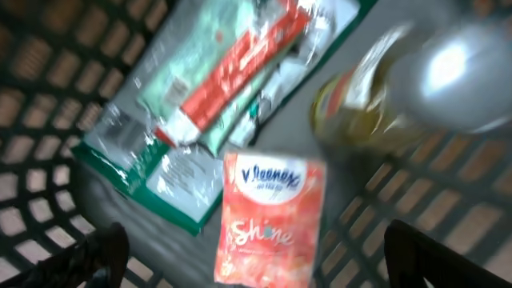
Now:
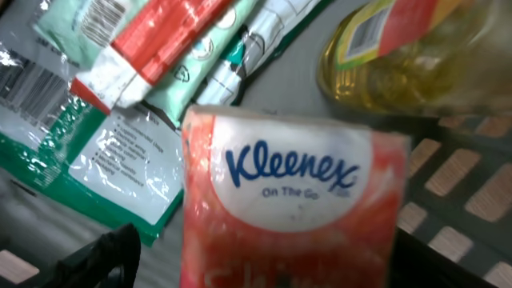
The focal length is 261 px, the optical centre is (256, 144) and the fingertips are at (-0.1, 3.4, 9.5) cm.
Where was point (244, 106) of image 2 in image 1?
[257, 143]
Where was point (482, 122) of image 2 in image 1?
[414, 152]
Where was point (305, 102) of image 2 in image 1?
[301, 138]
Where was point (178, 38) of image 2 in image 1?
[217, 104]
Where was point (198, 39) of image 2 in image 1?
[229, 104]
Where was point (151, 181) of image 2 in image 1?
[197, 191]
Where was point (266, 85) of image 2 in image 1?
[274, 127]
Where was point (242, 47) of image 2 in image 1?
[256, 105]
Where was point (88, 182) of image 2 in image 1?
[157, 191]
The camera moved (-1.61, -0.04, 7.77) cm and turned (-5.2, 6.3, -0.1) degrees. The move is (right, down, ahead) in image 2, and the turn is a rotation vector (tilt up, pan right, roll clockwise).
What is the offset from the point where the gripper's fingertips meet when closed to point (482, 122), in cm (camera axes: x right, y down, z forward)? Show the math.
Same point in image 1: (414, 152)
Lens distortion: small
With the camera's turn undone = (414, 152) rotated by (5.2, -6.3, 0.1) degrees = (377, 129)
Shift in x = 377 − 482 = -105 px
Pixels from centre = 377 − 256 = 121 px
Depth = (focal length × move right − pixels from centre × move ahead) ÷ shift = (261 × (-1.61) − 121 × 7.77) ÷ (-105) = (-420.21 − 940.17) ÷ (-105) = -1360.38 ÷ (-105) = 13.0 cm
Right of the camera = (x − centre x) × depth ÷ focal length = (482 − 256) × 13.0 ÷ 261 = 11.3 cm
Down from the camera = (y − centre y) × depth ÷ focal length = (122 − 144) × 13.0 ÷ 261 = -1.1 cm
Offset = (right, down, depth) − fingertips = (11.3, -1.1, 13.0) − (-0.1, 3.4, 9.5) = (11.4, -4.5, 3.5) cm
Between the fingers? no
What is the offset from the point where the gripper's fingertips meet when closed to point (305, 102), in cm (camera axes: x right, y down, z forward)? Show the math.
Same point in image 1: (301, 138)
Lens distortion: small
With the camera's turn undone = (301, 138) rotated by (5.2, -6.3, 0.1) degrees = (272, 114)
Shift in x = 272 − 305 = -33 px
Pixels from centre = 272 − 256 = 16 px
Depth = (focal length × move right − pixels from centre × move ahead) ÷ shift = (261 × (-1.61) − 16 × 7.77) ÷ (-33) = (-420.21 − 124.32) ÷ (-33) = -544.53 ÷ (-33) = 16.5 cm
Right of the camera = (x − centre x) × depth ÷ focal length = (305 − 256) × 16.5 ÷ 261 = 3.1 cm
Down from the camera = (y − centre y) × depth ÷ focal length = (102 − 144) × 16.5 ÷ 261 = -2.7 cm
Offset = (right, down, depth) − fingertips = (3.1, -2.7, 16.5) − (-0.1, 3.4, 9.5) = (3.2, -6.1, 7.0) cm
Between the fingers? no
